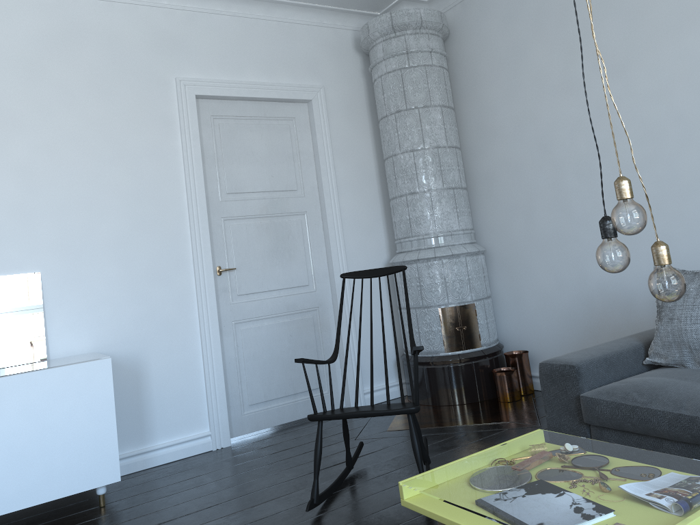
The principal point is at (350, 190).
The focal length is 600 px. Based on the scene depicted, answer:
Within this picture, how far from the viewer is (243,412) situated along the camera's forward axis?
13.3 feet

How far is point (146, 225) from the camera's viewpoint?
3877 millimetres

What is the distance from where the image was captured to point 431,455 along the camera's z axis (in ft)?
10.4

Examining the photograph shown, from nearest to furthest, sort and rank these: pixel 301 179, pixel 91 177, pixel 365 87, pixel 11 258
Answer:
pixel 11 258
pixel 91 177
pixel 301 179
pixel 365 87

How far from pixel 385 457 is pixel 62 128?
2721 mm

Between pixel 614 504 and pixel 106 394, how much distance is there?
28.7ft

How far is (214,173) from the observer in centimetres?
424

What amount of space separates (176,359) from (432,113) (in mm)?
2475

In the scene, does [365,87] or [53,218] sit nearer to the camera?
[53,218]

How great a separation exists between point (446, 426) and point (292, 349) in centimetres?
123

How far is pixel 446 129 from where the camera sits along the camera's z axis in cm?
452

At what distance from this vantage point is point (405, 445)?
340cm

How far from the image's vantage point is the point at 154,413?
3.70m

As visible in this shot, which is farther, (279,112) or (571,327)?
(279,112)

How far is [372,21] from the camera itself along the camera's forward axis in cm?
463

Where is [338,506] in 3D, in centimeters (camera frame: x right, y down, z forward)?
(-5, 139, 264)

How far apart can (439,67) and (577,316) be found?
205 cm

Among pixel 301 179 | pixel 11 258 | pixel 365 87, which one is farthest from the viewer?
pixel 365 87

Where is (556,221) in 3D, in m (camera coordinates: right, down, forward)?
(1.40, 0.21, 4.08)

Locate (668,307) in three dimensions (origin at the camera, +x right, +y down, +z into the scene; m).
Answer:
(1.47, 0.54, 2.78)

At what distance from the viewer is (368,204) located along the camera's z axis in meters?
4.81

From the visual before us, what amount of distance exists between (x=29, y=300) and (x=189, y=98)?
5.31 ft

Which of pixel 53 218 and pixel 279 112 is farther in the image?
pixel 279 112
